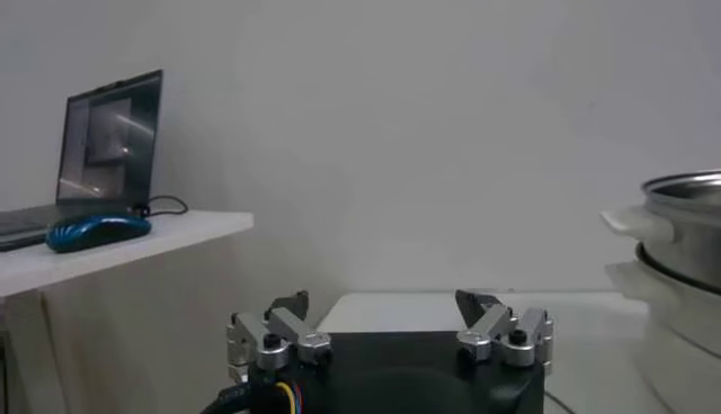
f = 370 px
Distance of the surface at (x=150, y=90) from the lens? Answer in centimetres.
Close to 66.2 cm.
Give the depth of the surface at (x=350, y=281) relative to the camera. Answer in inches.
It's about 30.3 in away.
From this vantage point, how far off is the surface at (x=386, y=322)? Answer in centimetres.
About 61.4 cm.
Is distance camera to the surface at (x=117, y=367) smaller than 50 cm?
nope
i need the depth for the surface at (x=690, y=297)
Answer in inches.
Looks like 12.2 in.
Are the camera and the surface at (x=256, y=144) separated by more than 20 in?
yep
